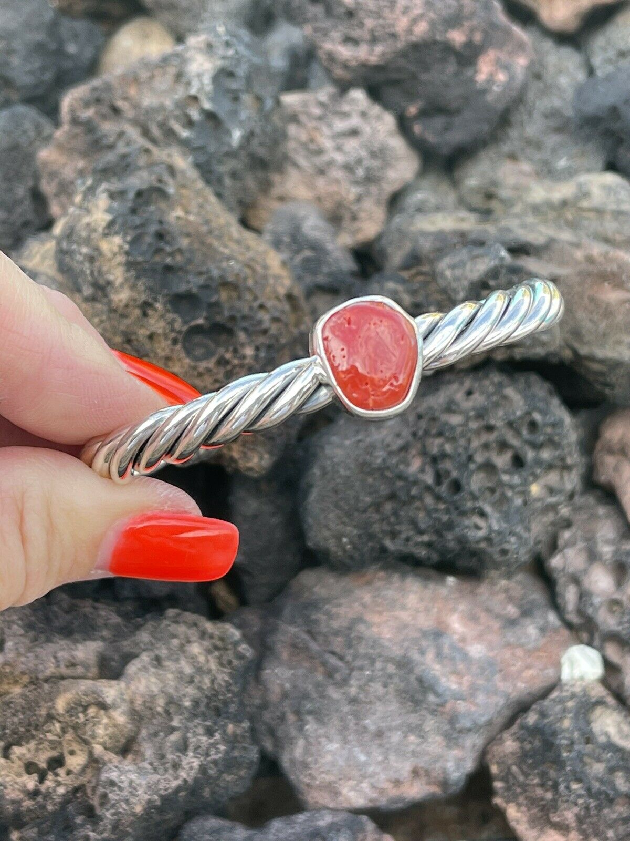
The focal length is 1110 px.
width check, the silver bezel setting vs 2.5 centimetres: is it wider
Nope.

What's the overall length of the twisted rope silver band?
Approximately 6.1 centimetres.

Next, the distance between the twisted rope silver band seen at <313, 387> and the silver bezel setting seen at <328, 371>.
Approximately 0.3 centimetres.

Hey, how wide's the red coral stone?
Approximately 1.1 centimetres.

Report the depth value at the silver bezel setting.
Approximately 13.1 centimetres.

